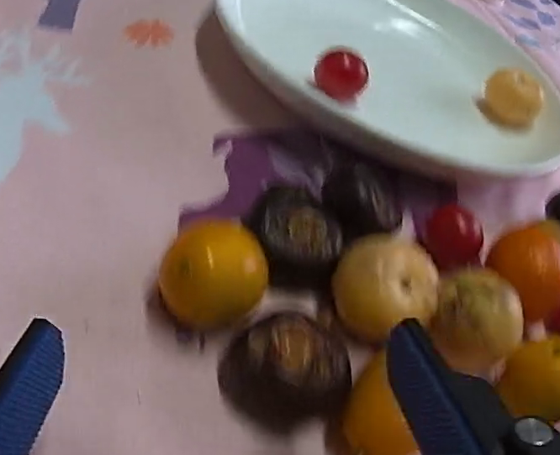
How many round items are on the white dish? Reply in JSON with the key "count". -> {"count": 2}
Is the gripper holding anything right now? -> No, the gripper doesn't appear to be holding anything.
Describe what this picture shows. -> Small round fruits in orange, pale yellow, red and dark brown lie on a pink patterned tablecloth beside a white dish, with the gripper's blue fingers at the lower edge.
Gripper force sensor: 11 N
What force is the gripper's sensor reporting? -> The gripper force sensor reads 11 N.
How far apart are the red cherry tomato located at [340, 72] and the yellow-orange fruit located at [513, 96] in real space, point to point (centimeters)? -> 13.1 centimeters.
